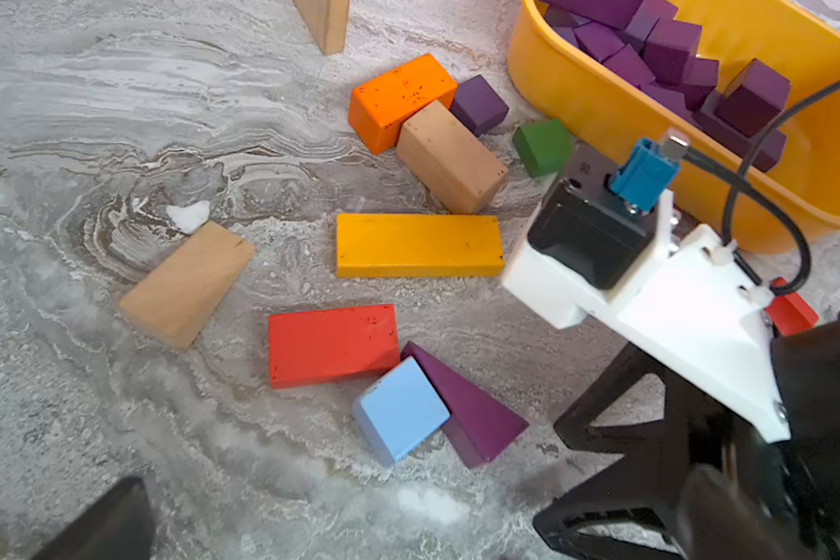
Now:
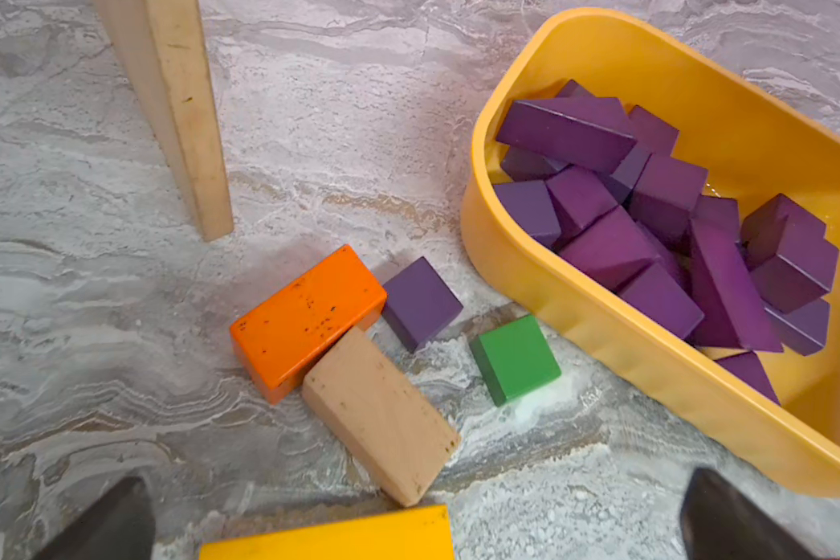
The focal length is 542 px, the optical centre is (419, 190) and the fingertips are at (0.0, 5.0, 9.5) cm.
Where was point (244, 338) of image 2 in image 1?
[362, 97]
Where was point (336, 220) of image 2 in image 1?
[416, 52]
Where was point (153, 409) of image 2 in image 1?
[296, 148]
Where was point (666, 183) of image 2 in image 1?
[669, 35]
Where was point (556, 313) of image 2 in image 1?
[578, 111]
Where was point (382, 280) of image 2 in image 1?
[454, 79]
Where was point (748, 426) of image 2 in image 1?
[715, 185]
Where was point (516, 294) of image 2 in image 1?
[549, 103]
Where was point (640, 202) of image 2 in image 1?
[646, 50]
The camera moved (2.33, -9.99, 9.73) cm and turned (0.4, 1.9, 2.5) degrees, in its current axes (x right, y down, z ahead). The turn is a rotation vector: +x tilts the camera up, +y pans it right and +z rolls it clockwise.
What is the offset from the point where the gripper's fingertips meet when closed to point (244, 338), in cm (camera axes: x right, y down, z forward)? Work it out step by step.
Match in image 1: (362, 97)
Lens distortion: small, but non-square pixels can throw off triangulation
Depth by eye ≈ 21.0 cm
Right of the camera ≈ -6.8 cm
Down from the camera ≈ 5.4 cm
Offset = (right, down, depth) − fingertips = (-6.8, 5.4, 21.0) − (0.0, 5.0, 9.5) = (-6.8, 0.4, 11.5) cm
Between the fingers? no
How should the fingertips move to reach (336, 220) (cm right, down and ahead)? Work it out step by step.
Match in image 1: (416, 52)
Lens distortion: small, but non-square pixels can throw off triangulation
Depth by eye ≈ 27.6 cm
Right of the camera = (x − centre x) × depth / focal length = (336 − 419) × 27.6 / 542 = -4.2 cm
Down from the camera = (y − centre y) × depth / focal length = (220 − 190) × 27.6 / 542 = 1.5 cm
Offset = (right, down, depth) − fingertips = (-4.2, 1.5, 27.6) − (0.0, 5.0, 9.5) = (-4.2, -3.5, 18.1) cm
Between the fingers? no
